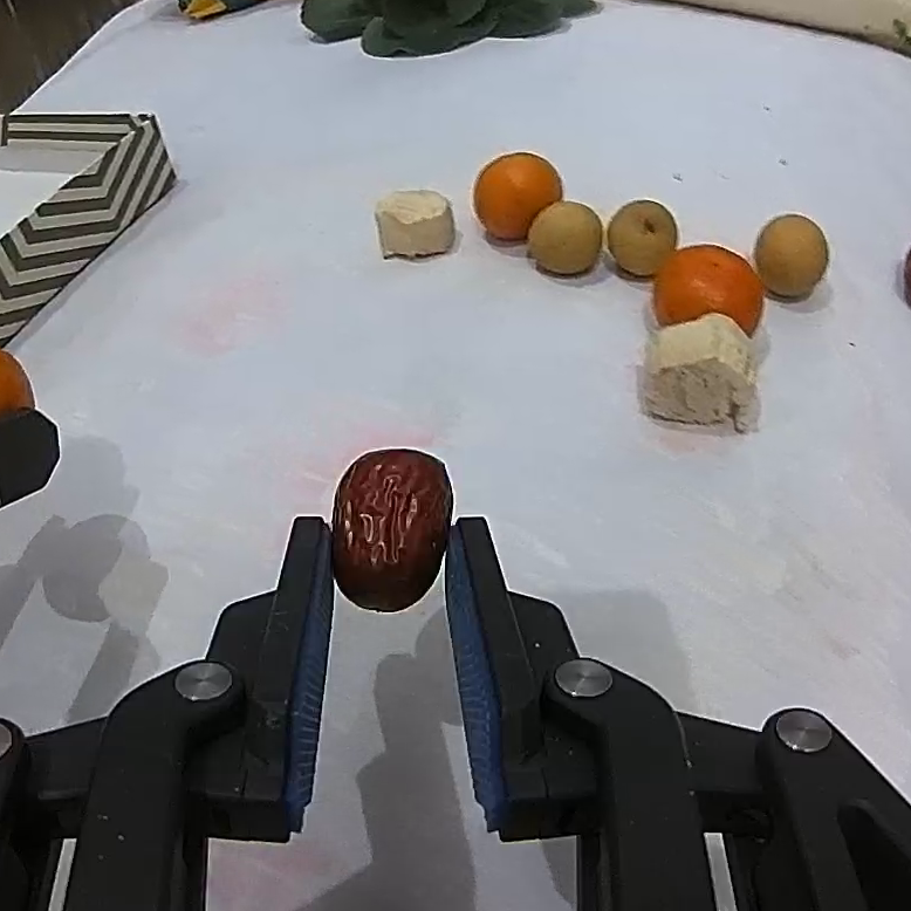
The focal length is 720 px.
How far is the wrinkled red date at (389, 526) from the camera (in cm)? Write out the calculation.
Actual size ≈ 2.8 cm
Edges: (375, 611), (402, 449)
Size in pixels = √((402 - 375)² + (611 - 449)²) = 164 px
Depth = focal length × actual size / size in pixels = 720 × 2.8 / 164 = 12.3 cm
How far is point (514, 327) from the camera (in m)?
0.221
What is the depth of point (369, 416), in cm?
20.4
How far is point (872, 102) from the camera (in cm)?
29.2
